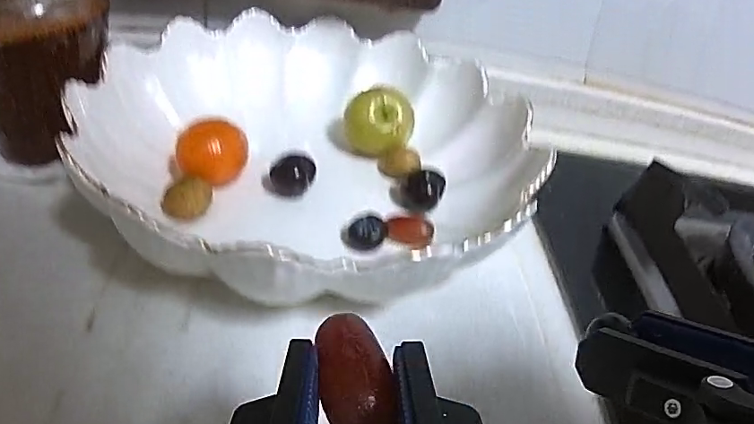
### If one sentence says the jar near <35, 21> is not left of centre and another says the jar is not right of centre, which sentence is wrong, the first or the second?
the first

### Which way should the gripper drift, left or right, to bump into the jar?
left

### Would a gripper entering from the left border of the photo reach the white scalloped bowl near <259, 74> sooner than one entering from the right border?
yes

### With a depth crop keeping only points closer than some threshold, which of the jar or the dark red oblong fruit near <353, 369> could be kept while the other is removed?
the dark red oblong fruit

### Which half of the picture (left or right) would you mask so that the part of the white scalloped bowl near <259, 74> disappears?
left

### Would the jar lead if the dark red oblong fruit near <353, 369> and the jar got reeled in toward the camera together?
no

